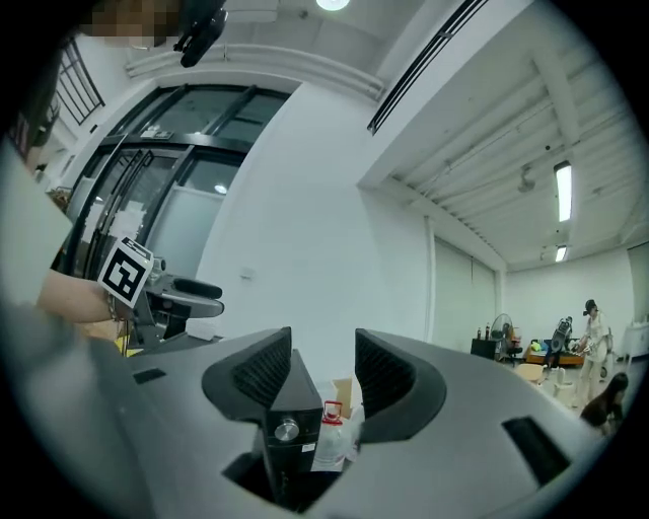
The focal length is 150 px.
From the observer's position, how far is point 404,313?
1.44m

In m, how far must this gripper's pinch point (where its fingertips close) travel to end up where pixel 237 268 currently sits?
1.15

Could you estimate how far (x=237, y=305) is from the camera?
1.00 m

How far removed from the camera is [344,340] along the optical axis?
1187mm

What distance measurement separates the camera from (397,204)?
174.1 cm

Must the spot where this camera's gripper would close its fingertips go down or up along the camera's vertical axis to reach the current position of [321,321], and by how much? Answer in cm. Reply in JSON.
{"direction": "down", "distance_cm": 47.2}

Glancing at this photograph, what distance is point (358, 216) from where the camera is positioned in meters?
1.49

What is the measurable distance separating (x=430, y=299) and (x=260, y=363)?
6.746ft

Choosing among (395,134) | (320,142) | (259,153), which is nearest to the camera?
(395,134)

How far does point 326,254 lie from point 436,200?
1.82 meters

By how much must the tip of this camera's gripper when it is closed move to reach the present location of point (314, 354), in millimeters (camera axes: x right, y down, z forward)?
(-69, 724, 984)

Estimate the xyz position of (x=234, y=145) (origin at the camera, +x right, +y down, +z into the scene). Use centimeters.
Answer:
(-111.5, -138.3, 149.2)

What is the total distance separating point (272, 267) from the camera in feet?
3.74

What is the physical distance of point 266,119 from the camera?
70.99 inches

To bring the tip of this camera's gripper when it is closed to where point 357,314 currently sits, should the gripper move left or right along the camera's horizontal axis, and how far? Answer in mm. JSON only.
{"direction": "right", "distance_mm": 296}

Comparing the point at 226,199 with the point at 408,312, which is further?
the point at 408,312

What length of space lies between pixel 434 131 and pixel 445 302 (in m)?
2.21

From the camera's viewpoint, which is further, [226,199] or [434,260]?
[434,260]

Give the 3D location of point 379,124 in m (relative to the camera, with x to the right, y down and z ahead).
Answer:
(0.766, -1.834, 1.655)

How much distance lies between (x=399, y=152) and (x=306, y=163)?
89.7 centimetres

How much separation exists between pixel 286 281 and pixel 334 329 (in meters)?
0.56

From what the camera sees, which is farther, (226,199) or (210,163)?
(210,163)

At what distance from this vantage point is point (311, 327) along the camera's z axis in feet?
3.71

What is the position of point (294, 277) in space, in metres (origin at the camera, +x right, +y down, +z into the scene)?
(-0.234, 0.163, 1.177)

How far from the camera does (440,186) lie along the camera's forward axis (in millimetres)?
1546

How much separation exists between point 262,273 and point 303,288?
341 mm

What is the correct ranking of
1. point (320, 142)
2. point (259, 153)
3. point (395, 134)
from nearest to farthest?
1. point (395, 134)
2. point (259, 153)
3. point (320, 142)
